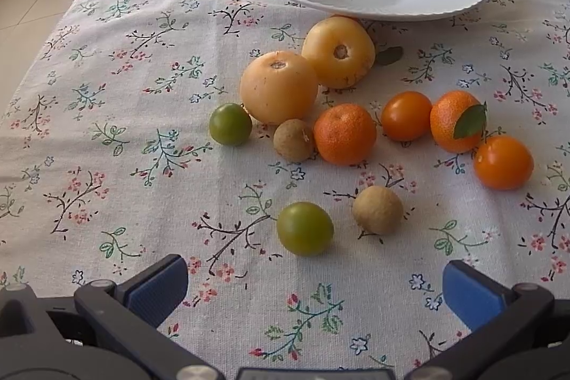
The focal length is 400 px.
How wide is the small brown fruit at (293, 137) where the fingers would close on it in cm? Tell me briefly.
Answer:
2.4 cm
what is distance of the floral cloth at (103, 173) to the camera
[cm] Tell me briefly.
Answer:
Approximately 25.0 cm.
